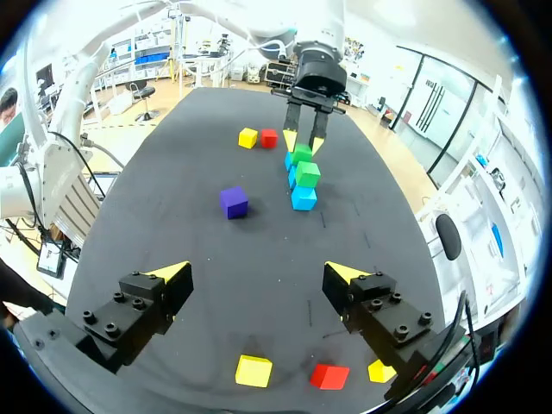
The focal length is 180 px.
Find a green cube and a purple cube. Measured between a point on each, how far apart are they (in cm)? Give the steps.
Green cube: pixel (307, 174), depth: about 26.7 cm
Purple cube: pixel (235, 200), depth: about 24.6 cm
Gap in the image plane: about 11.2 cm
Depth gap = 26.7 - 24.6 = 2.1 cm
Straight-line distance = sqrt(gap in the image plane^2 + depth gap^2) = sqrt(11.2^2 + 2.1^2) = 11.4 cm
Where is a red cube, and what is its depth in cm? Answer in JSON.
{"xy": [269, 135], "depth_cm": 37.4}
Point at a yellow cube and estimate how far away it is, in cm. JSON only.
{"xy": [247, 135], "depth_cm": 35.9}
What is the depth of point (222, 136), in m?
0.394
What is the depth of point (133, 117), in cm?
182.9
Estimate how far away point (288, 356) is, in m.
0.152
